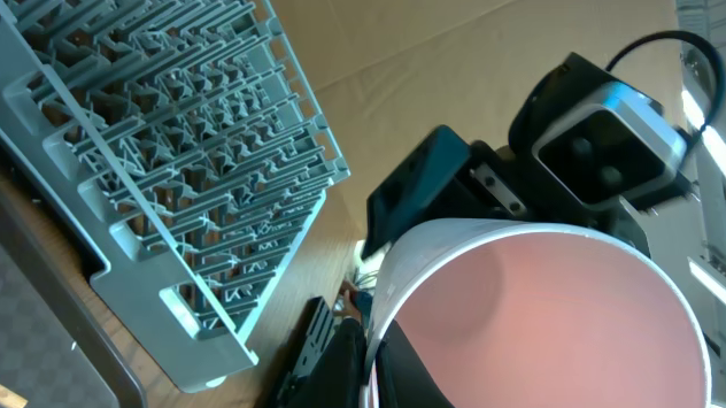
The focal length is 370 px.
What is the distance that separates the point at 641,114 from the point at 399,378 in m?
0.153

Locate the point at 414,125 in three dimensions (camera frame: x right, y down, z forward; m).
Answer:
(0.123, -0.188, 0.898)

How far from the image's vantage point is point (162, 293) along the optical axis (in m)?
0.332

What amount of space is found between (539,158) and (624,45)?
827mm

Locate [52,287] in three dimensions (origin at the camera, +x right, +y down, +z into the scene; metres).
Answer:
(-0.251, 0.068, 0.299)

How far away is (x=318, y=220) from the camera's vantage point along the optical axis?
811mm

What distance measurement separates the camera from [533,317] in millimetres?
125

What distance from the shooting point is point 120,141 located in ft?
1.277

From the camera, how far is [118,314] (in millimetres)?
346

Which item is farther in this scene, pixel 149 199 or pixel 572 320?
pixel 149 199

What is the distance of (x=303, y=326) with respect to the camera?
62.4cm

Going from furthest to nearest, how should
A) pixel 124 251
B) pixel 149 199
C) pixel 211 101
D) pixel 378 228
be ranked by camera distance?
pixel 211 101, pixel 149 199, pixel 124 251, pixel 378 228

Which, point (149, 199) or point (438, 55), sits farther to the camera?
point (438, 55)

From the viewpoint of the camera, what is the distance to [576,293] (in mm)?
112

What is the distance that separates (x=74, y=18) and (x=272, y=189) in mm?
309

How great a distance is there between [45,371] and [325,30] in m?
0.765

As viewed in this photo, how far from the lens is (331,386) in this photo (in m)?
0.061

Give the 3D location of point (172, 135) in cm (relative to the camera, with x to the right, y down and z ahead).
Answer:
(-23.8, -8.6, 46.6)

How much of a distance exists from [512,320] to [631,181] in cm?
8.6

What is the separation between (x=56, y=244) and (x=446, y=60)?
2.523 ft

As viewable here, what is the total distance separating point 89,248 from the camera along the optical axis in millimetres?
318

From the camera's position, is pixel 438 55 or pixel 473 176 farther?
pixel 438 55

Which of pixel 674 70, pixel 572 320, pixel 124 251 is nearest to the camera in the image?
pixel 572 320
